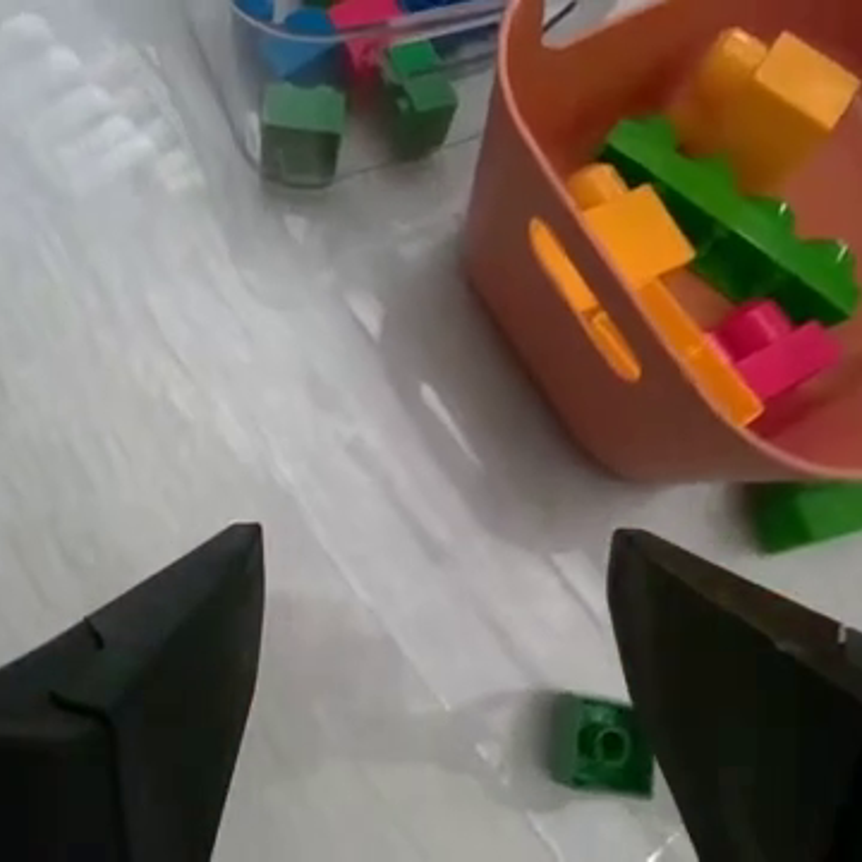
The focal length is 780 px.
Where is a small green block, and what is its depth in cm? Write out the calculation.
Position in the image: (597, 743)
Endpoints: (595, 792), (608, 699)
Apparent span = √((608 − 595)² + (792 − 699)²) = 94 px
Actual span ≈ 3.4 cm
Distance = focal length × actual span ÷ apparent span = 780 × 3.4 ÷ 94 = 28.2 cm
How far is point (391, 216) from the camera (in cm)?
34.4
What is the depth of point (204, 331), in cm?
32.1
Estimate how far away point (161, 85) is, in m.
0.34
